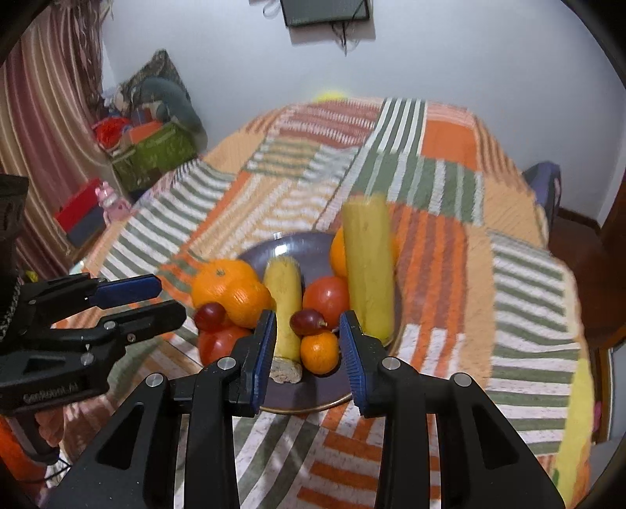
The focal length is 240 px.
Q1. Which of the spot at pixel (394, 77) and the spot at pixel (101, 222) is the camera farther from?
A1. spot at pixel (394, 77)

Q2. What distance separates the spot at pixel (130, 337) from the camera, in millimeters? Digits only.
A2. 95

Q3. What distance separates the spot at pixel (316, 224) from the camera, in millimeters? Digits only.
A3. 296

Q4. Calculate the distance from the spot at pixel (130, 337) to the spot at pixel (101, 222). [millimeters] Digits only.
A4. 1014

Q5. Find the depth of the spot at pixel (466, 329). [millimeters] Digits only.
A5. 172

